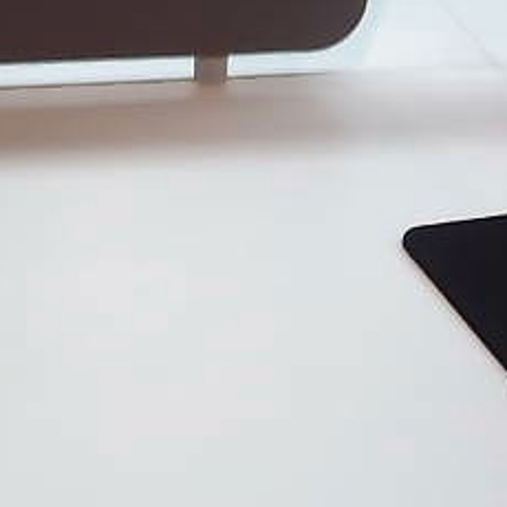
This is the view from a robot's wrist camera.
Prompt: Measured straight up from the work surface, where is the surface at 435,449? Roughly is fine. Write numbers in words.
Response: zero centimetres

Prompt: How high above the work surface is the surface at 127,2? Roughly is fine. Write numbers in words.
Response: six centimetres

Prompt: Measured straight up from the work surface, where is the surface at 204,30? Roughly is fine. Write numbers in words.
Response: four centimetres

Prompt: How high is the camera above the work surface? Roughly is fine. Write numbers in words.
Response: twenty-nine centimetres

